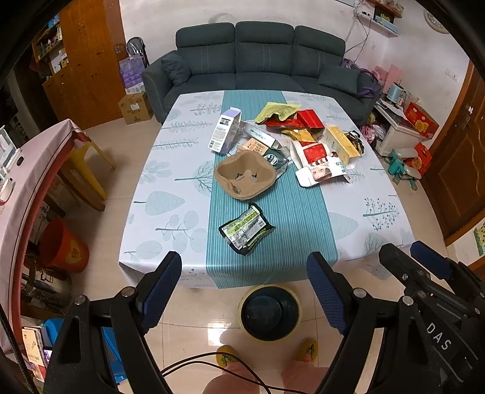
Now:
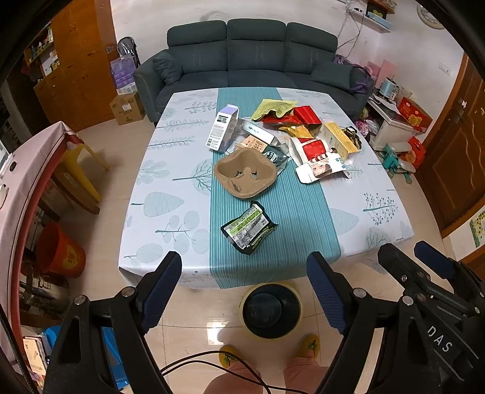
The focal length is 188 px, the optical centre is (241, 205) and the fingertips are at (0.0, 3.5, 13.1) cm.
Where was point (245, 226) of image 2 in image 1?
[242, 227]
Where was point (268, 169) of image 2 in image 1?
[268, 172]
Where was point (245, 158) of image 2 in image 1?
[245, 160]
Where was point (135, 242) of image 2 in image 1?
[135, 239]
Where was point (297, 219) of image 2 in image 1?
[295, 222]
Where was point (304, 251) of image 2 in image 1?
[301, 255]
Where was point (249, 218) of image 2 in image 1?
[246, 219]
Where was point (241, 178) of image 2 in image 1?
[241, 180]
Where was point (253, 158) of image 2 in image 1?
[254, 161]
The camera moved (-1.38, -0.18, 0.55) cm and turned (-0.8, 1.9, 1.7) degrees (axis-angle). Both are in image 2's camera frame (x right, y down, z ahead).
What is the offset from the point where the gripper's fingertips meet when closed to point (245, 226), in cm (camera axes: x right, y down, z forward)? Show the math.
Match in image 1: (242, 227)
Lens distortion: small
With the camera's turn undone = (242, 227) rotated by (0.8, -1.9, -1.7) degrees = (236, 224)
Shift in x = 236 − 245 = -9 px, too small to triangulate
Estimated depth ≈ 30.2 cm
Right of the camera = (x − centre x) × depth / focal length = (245 − 241) × 30.2 / 188 = 0.6 cm
Down from the camera = (y − centre y) × depth / focal length = (226 − 205) × 30.2 / 188 = 3.4 cm
From the fingertips = (right, down, depth) − fingertips = (0.6, 3.4, 30.2) − (0.0, 3.5, 13.1) = (0.6, -0.1, 17.1) cm
Would the fingertips close on that exact spot? no
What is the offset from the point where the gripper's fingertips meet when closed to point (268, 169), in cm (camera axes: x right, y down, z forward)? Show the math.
Match in image 1: (268, 172)
Lens distortion: small
With the camera's turn undone = (268, 172) rotated by (0.8, -1.9, -1.7) degrees = (261, 169)
Shift in x = 261 − 268 = -7 px, too small to triangulate
Estimated depth ≈ 34.0 cm
Right of the camera = (x − centre x) × depth / focal length = (268 − 241) × 34.0 / 188 = 4.9 cm
Down from the camera = (y − centre y) × depth / focal length = (169 − 205) × 34.0 / 188 = -6.5 cm
From the fingertips = (right, down, depth) − fingertips = (4.9, -6.5, 34.0) − (0.0, 3.5, 13.1) = (4.9, -10.0, 20.9) cm
Would the fingertips close on that exact spot? no
